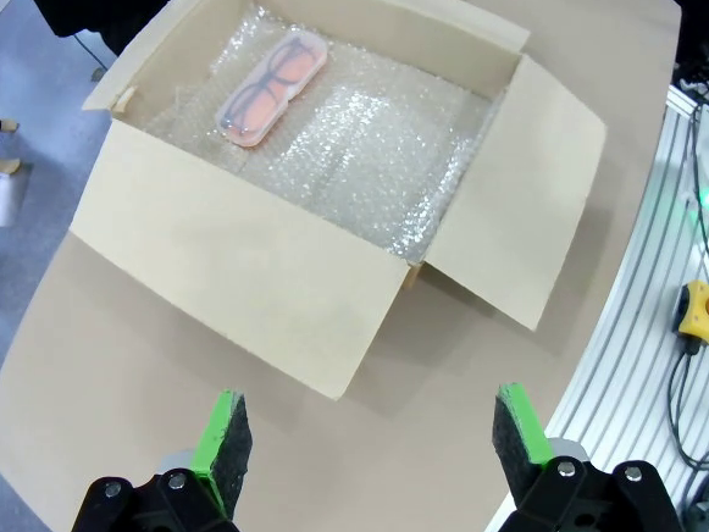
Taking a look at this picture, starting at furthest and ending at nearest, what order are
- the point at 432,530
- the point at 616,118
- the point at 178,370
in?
the point at 616,118 > the point at 178,370 > the point at 432,530

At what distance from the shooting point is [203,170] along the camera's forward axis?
377mm

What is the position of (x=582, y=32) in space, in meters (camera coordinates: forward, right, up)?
(0.521, 0.330, 0.344)

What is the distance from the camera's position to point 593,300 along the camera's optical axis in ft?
1.419

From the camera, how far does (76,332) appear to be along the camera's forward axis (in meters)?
0.445

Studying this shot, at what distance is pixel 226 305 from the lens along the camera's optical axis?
36.9cm

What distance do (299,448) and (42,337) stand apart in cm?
34.6

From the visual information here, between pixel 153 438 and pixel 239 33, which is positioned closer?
pixel 153 438

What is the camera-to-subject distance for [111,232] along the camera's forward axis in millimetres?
392

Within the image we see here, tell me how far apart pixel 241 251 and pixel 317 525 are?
0.278 metres

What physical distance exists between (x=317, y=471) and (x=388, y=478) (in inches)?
2.76

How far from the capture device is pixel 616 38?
1.703 feet

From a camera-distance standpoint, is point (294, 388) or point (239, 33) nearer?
point (294, 388)

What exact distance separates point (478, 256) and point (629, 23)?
534 millimetres

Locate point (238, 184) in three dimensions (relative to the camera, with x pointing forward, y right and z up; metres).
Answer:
(0.371, -0.101, 0.071)

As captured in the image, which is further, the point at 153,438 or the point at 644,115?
the point at 644,115

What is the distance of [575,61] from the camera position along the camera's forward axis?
507mm

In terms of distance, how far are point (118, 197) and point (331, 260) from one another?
22.7 centimetres

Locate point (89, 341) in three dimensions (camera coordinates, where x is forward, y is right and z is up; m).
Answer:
(0.442, -0.306, -0.085)

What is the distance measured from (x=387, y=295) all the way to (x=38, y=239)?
5.790ft

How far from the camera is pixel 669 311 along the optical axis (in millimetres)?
567

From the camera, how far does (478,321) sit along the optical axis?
432 mm

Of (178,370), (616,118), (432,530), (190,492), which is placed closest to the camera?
(190,492)
